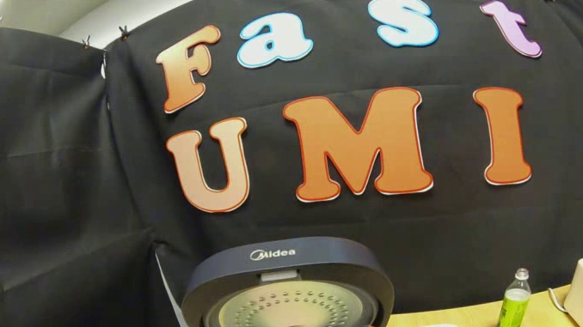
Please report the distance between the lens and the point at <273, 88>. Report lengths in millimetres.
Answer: Around 725 mm
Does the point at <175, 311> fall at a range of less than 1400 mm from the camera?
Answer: Yes
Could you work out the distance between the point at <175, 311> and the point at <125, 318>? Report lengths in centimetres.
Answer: Around 29.6 cm
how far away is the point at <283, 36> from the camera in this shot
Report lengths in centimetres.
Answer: Around 72.0 cm
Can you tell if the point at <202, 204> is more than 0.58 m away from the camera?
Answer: Yes
